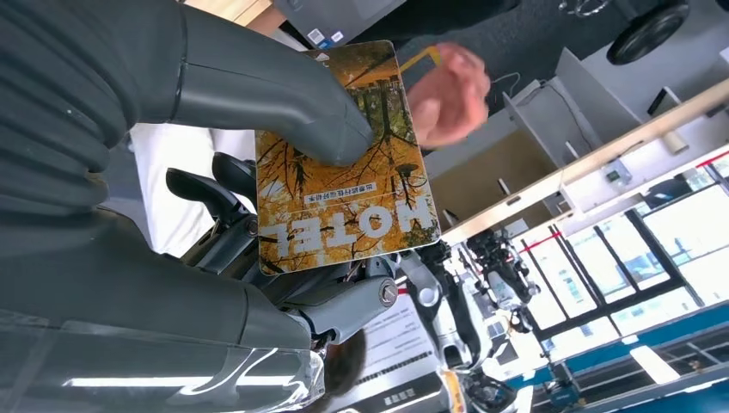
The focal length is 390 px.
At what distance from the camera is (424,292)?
1.408 meters

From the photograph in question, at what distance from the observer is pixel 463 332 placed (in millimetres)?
1404

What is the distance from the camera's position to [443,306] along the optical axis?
1.411m
